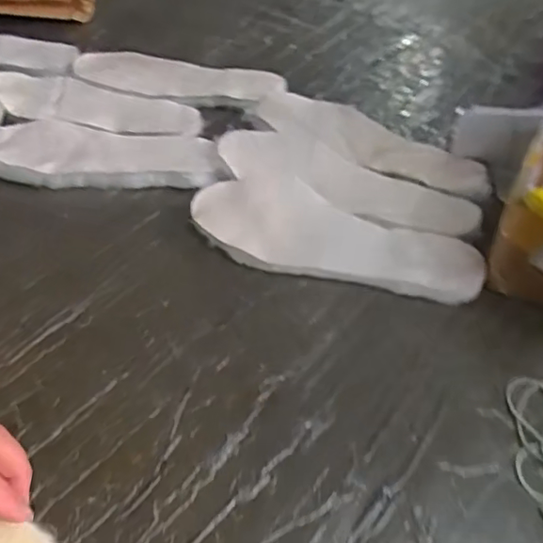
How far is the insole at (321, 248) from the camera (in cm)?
49.9
